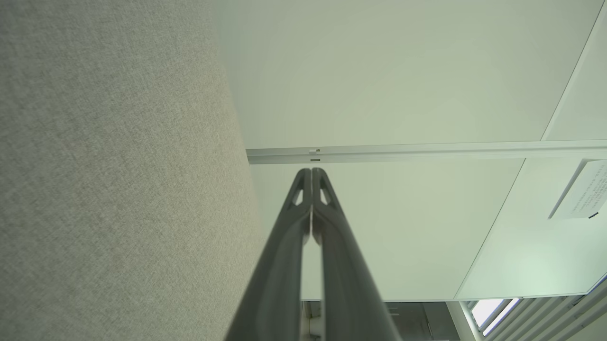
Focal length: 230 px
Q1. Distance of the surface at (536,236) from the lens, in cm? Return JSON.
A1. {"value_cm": 88.6}

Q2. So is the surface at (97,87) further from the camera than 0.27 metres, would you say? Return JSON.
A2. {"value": false}

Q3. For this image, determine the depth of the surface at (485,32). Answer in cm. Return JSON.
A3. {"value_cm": 55.8}

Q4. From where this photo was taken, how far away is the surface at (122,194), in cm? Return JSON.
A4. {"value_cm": 16.0}

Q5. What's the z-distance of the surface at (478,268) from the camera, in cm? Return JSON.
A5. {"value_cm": 101.5}

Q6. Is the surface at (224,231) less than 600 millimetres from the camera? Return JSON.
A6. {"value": true}

